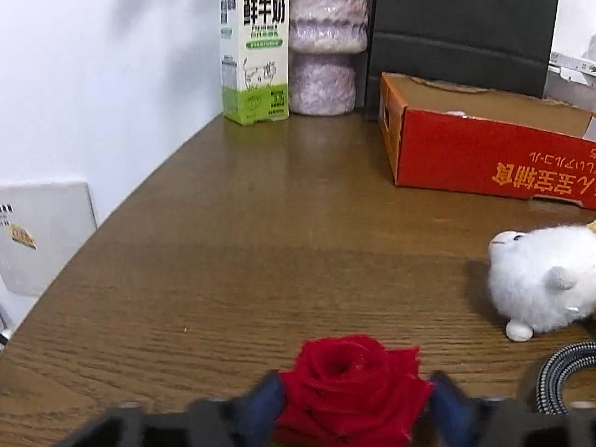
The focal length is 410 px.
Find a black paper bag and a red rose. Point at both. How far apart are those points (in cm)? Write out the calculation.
Black paper bag: at (465, 0), depth ≈ 44.2 cm
Red rose: at (354, 395), depth ≈ 12.6 cm
Difference across the image ≈ 43.3 cm
Depth difference = 44.2 − 12.6 = 31.6 cm
Distance = √(difference across the image² + depth difference²) = √(43.3² + 31.6²) = 53.6 cm
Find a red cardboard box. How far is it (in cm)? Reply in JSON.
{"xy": [449, 136], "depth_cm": 31.7}
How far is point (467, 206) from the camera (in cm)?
32.7
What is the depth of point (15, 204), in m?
0.71
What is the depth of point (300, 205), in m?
0.31
